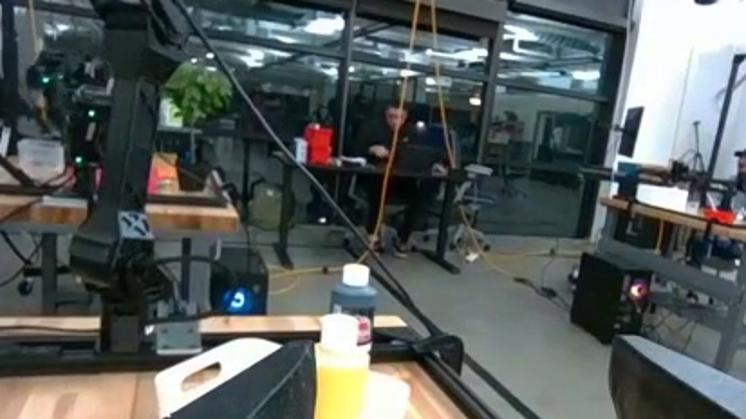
1. L/R offset to the yellow bottle at (x=342, y=358) from the tips? No need to be exact.
Left: 7 cm.
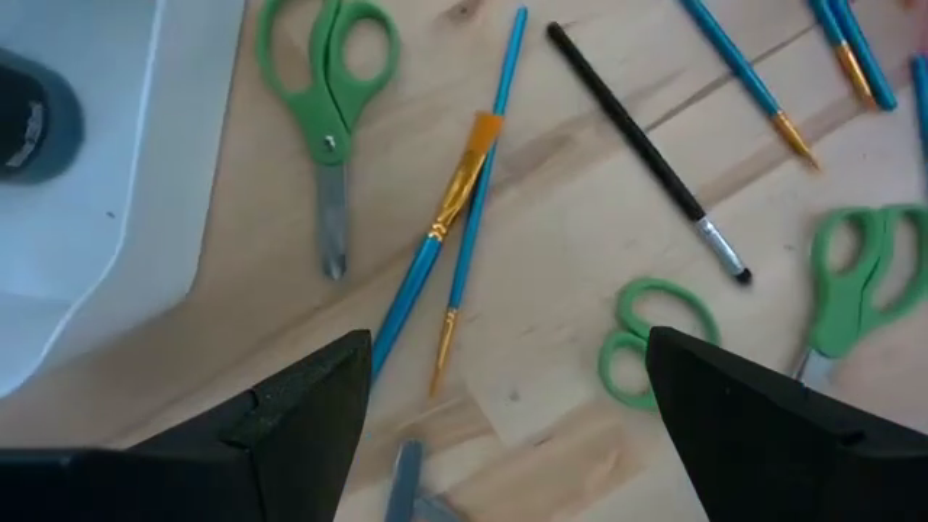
2. L/R offset to the thin blue brush at (x=471, y=231) from the tips? No need to be exact.
Left: 1 cm.
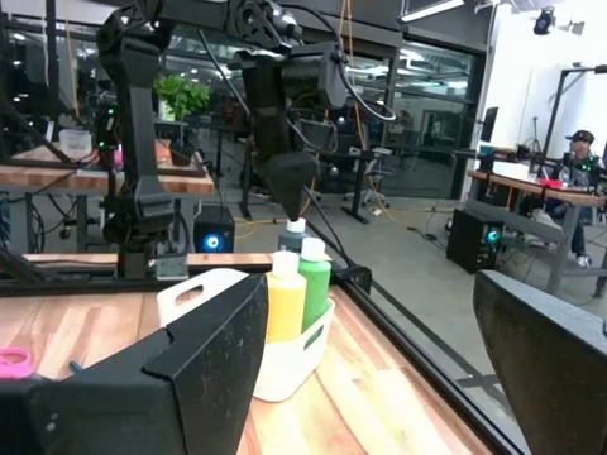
3. L/R offset to the yellow bottle at (x=286, y=282) from the tips? No need to be exact.
Left: 7 cm.
